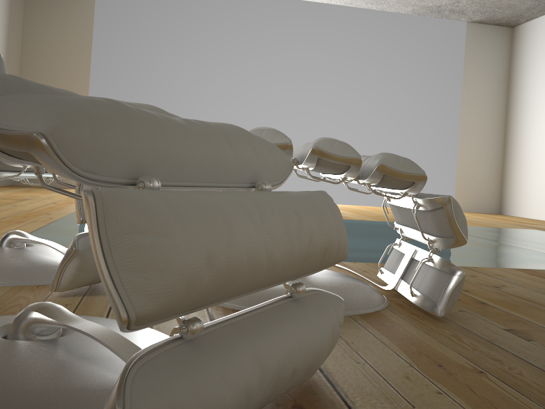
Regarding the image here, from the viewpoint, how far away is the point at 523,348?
1268mm

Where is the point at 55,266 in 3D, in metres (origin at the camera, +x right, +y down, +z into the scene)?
(-0.58, 0.16, 1.69)

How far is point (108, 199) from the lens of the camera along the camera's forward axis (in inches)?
21.4

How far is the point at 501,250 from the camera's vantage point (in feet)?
10.6

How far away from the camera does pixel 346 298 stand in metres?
1.52

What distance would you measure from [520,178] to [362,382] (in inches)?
283

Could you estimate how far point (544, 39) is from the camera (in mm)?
7140

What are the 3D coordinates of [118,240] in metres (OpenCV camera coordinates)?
(-0.13, 0.03, 0.54)

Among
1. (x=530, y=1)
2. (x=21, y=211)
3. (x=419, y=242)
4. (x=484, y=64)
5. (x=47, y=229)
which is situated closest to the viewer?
(x=47, y=229)

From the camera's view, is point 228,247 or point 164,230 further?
point 228,247

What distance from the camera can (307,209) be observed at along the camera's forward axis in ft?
2.79

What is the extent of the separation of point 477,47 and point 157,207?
800cm

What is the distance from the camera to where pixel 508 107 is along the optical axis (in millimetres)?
7873

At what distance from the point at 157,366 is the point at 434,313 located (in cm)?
99

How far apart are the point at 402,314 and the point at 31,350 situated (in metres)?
0.92

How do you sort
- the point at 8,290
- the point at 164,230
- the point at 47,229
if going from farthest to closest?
the point at 47,229
the point at 8,290
the point at 164,230

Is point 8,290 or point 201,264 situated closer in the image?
point 201,264

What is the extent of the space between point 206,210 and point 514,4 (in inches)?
284

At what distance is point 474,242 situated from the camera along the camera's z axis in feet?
11.9

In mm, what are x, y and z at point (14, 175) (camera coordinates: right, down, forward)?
(-656, -74, 1605)

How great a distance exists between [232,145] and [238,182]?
0.05m

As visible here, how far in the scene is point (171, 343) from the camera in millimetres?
641
